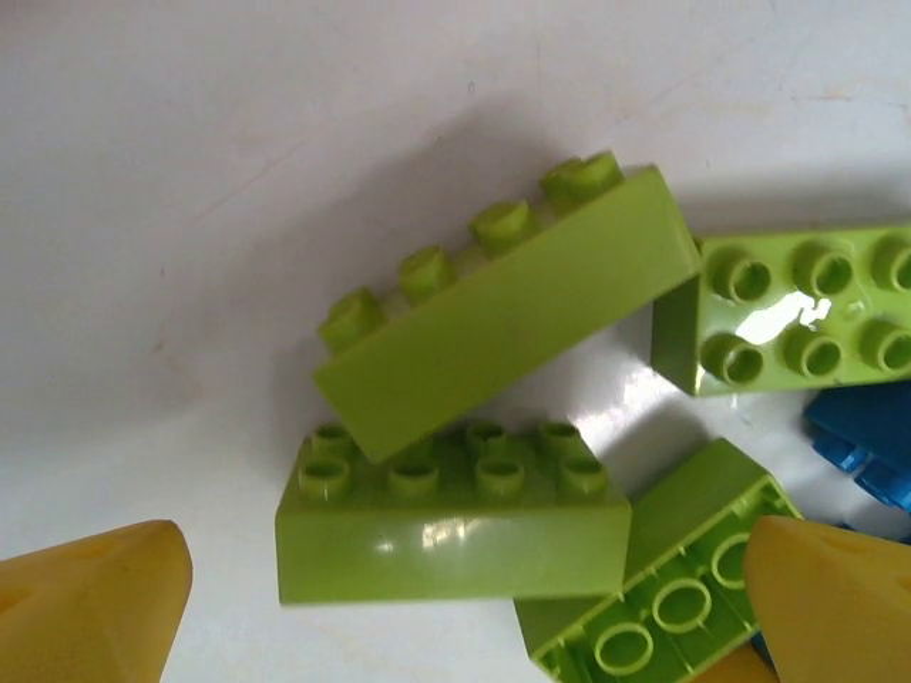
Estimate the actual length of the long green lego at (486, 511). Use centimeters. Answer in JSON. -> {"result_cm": 6.2}
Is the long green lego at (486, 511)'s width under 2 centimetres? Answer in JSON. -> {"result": false}
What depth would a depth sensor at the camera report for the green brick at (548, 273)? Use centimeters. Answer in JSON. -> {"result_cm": 8.8}
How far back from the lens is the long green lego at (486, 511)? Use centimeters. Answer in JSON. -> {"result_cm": 9.8}
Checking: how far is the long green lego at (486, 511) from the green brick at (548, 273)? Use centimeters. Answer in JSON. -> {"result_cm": 4.3}
